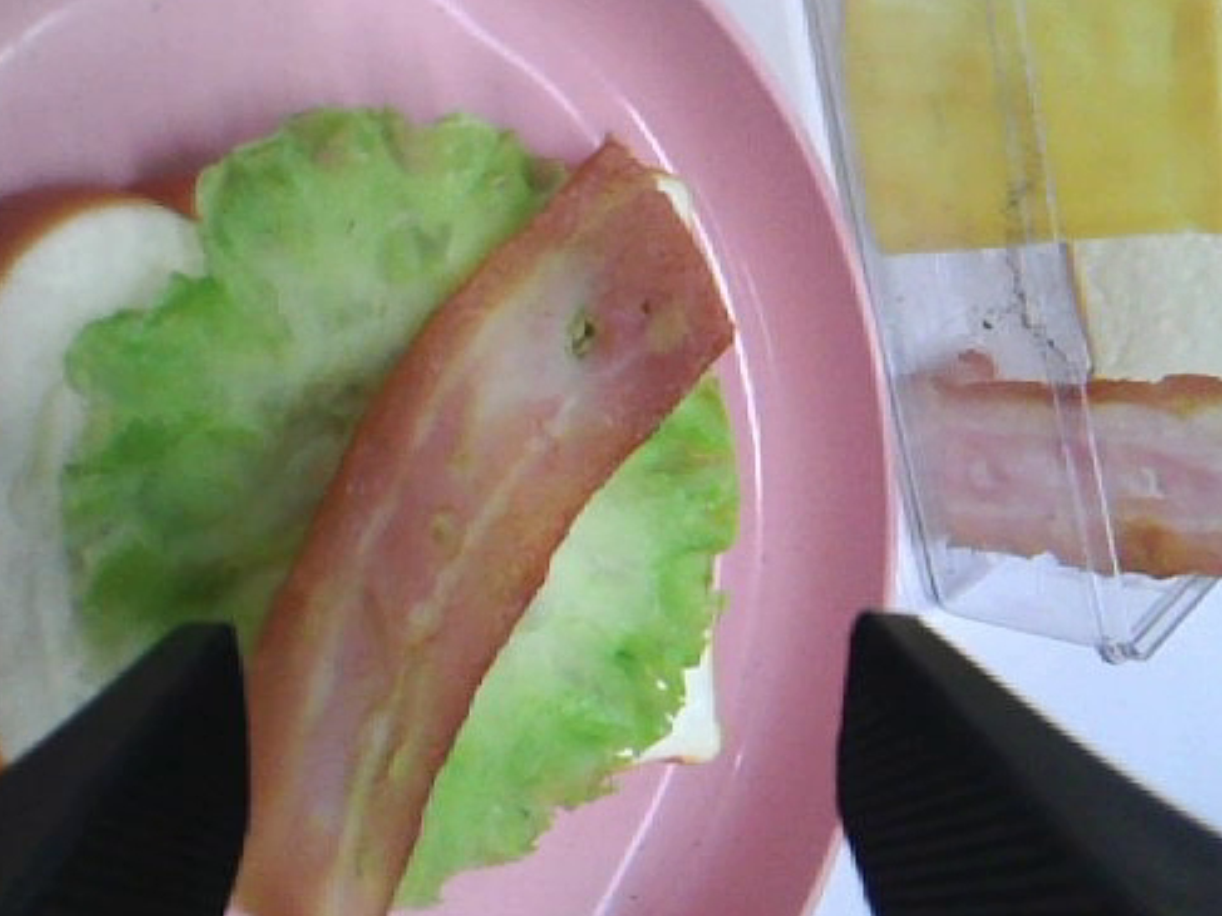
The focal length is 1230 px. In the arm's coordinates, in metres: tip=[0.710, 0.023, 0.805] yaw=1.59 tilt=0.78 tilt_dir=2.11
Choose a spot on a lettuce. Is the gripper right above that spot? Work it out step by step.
Lettuce: at (224, 395)
Spot straight below the gripper: (280, 624)
Error right in the picture ~ -0.004 m
Error up in the picture ~ 0.029 m
Picture right, in the arm's axes = (cos(yaw), sin(yaw)) = (cos(1.59), sin(1.59)) = (-0.019, 1.000)
Picture up, in the arm's axes = (-sin(yaw), cos(yaw)) = (-1.000, -0.019)
Move = error right * picture right + error up * picture up = -0.004 * (-0.019, 1.000) + 0.029 * (-1.000, -0.019) = (-0.029, -0.005) m
Target = tip + move = (0.710, 0.023) + (-0.029, -0.005) = (0.681, 0.018) m
Length of the move = sqrt((-0.029)**2 + (-0.005)**2) = 0.029 m
Lined up (within 0.02 m)? 0.029 >= 0.02, so no
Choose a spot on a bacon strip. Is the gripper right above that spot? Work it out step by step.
Bacon strip: at (548, 370)
Spot straight below the gripper: (280, 624)
Error right in the picture ~ 0.045 m
Error up in the picture ~ 0.033 m
Picture right, in the arm's axes = (cos(yaw), sin(yaw)) = (cos(1.59), sin(1.59)) = (-0.019, 1.000)
Picture up, in the arm's axes = (-sin(yaw), cos(yaw)) = (-1.000, -0.019)
Move = error right * picture right + error up * picture up = 0.045 * (-0.019, 1.000) + 0.033 * (-1.000, -0.019) = (-0.034, 0.044) m
Target = tip + move = (0.710, 0.023) + (-0.034, 0.044) = (0.676, 0.067) m
Length of the move = sqrt((-0.034)**2 + 0.044**2) = 0.056 m
Lined up (within 0.02 m)? 0.056 >= 0.02, so no
